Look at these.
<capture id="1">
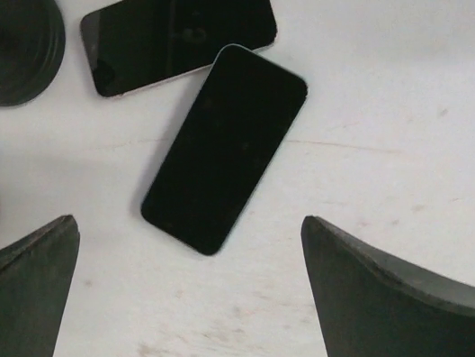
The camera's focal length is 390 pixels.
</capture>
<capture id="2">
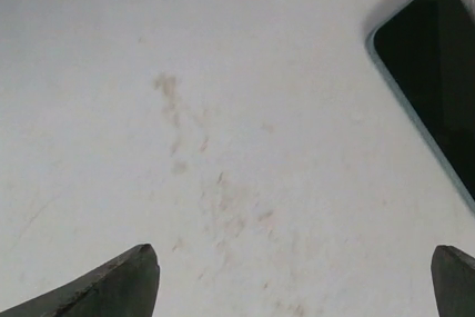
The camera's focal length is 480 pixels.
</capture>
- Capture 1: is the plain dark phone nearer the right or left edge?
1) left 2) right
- 1
